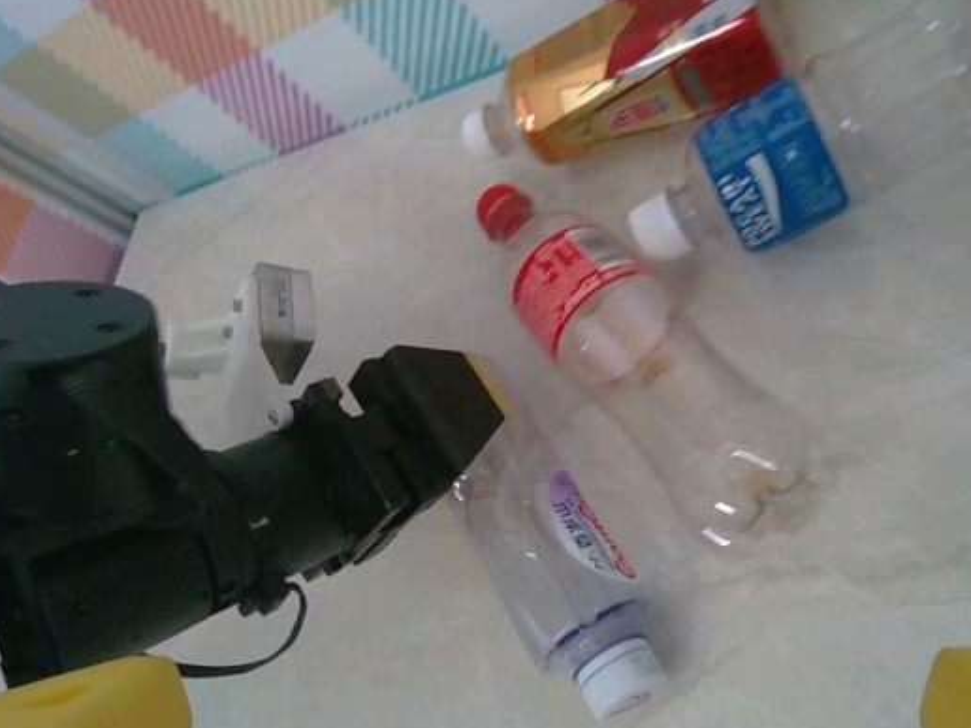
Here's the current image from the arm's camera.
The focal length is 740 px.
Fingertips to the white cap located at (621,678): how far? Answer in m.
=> roughly 0.204 m
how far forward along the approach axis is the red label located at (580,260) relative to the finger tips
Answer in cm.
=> roughly 26.1 cm
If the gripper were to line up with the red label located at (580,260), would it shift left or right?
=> right
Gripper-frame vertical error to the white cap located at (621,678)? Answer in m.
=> 0.144 m down
